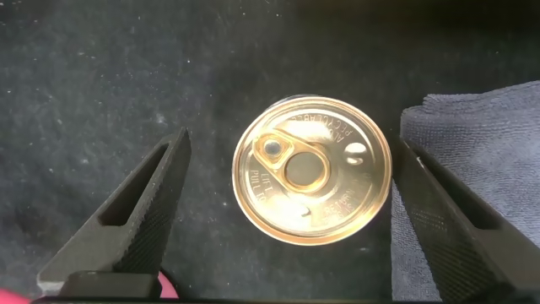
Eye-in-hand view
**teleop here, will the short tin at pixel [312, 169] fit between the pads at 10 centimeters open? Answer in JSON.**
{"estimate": true}

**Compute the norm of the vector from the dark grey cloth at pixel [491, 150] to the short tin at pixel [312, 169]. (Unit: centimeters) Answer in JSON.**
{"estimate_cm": 8.0}

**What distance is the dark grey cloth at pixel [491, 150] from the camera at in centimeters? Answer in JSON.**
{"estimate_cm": 11.9}

